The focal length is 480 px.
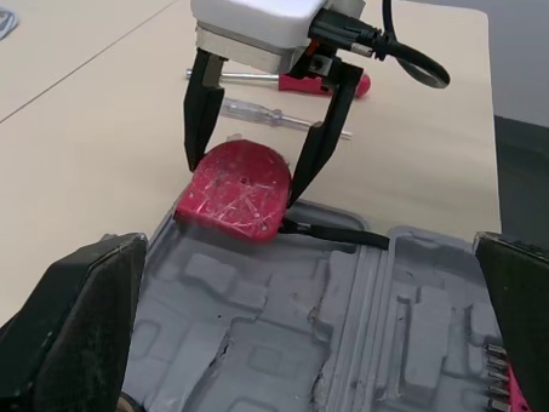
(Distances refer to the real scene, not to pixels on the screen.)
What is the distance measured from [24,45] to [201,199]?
36.0 cm

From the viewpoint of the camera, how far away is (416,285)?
0.271 m

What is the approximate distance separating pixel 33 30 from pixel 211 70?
37.9cm

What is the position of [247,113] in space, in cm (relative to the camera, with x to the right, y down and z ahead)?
(-2.2, -7.8, 40.4)

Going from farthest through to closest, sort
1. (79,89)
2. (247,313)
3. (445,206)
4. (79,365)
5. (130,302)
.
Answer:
1. (79,89)
2. (445,206)
3. (247,313)
4. (130,302)
5. (79,365)

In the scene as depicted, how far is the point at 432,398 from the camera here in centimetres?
22.2

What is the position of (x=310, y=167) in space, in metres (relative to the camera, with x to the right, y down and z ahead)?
(0.020, -0.021, 0.261)

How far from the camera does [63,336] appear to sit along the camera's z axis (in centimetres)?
6.2

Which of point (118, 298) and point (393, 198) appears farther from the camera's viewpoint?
point (393, 198)

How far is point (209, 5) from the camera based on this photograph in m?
0.180

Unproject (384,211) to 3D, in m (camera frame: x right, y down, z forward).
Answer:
(0.076, 0.004, 0.329)

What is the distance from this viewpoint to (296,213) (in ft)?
0.983

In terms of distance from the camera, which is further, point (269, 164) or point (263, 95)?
point (263, 95)

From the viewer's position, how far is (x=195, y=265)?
26.8 centimetres

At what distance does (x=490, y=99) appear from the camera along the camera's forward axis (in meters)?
0.458

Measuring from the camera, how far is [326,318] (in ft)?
0.809

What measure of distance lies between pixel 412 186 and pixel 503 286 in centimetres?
27.1

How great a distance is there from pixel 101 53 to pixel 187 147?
276mm

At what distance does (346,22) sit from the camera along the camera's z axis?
188 millimetres

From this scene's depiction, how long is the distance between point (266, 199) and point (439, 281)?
110 mm

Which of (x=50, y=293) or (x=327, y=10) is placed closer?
(x=50, y=293)

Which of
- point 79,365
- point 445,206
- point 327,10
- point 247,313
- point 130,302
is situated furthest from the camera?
point 445,206

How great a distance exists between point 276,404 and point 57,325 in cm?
17.4
